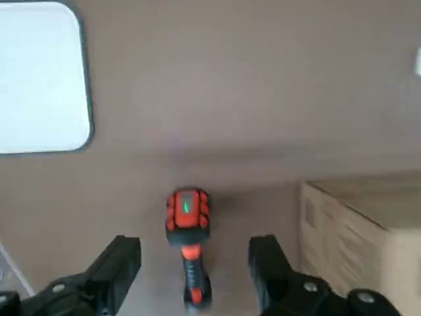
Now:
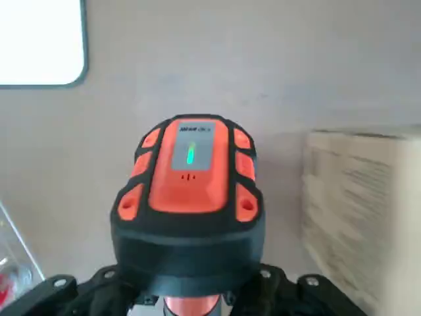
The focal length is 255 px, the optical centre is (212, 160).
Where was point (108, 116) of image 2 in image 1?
[117, 177]
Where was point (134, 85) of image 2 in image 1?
[140, 147]
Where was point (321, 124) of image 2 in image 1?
[314, 174]
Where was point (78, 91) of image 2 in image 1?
[87, 155]
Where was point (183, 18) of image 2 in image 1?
[183, 85]
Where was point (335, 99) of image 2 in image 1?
[325, 151]
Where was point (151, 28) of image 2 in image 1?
[154, 95]
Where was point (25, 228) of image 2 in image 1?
[39, 285]
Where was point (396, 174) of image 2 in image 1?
[384, 259]
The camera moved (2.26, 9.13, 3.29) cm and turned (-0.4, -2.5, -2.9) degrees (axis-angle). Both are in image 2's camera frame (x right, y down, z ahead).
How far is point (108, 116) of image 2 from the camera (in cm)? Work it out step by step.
Same point in image 1: (117, 177)
Lens distortion: small
With the camera's turn undone = (117, 177) rotated by (0.4, 2.5, 2.9) degrees = (129, 170)
Disparity in y = 170 - 116 = 54 px
Pixels from centre = 170 - 160 = 10 px
Depth = (focal length * move down - pixels from centre * move ahead) / disparity = (255 * 9.13 - 10 * 3.29) / 54 = (2328.15 - 32.9) / 54 = 2295.25 / 54 = 42.5 cm
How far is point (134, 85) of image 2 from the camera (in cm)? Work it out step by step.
Same point in image 1: (140, 147)
Lens distortion: small
With the camera's turn undone = (140, 147) rotated by (0.4, 2.5, 2.9) degrees = (153, 142)
Disparity in y = 142 - 85 = 57 px
Pixels from centre = 142 - 160 = -18 px
Depth = (focal length * move down - pixels from centre * move ahead) / disparity = (255 * 9.13 - (-18) * 3.29) / 57 = (2328.15 - (-59.22)) / 57 = 2387.37 / 57 = 41.9 cm
